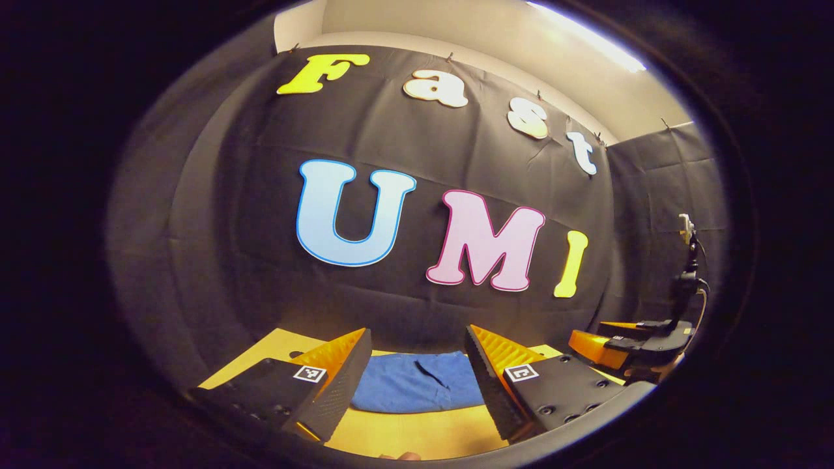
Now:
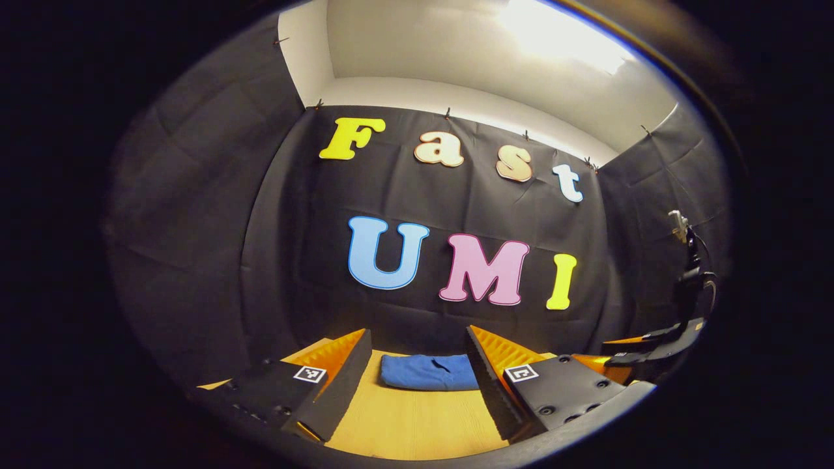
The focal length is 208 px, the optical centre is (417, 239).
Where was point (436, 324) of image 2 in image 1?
[421, 316]
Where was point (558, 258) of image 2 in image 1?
[571, 235]
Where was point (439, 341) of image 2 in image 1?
[424, 337]
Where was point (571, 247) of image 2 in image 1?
[584, 224]
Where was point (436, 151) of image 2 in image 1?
[433, 88]
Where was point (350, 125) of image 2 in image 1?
[324, 60]
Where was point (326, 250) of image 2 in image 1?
[269, 212]
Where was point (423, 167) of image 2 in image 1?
[414, 103]
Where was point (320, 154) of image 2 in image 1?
[278, 90]
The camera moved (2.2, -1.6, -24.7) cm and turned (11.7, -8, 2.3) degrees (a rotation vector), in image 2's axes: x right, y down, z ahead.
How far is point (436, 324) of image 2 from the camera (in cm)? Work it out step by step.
Same point in image 1: (421, 316)
Lens distortion: too large to triangulate
Depth ≈ 75.4 cm
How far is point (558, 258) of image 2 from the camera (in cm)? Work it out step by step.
Same point in image 1: (571, 235)
Lens distortion: too large to triangulate
Depth ≈ 77.1 cm
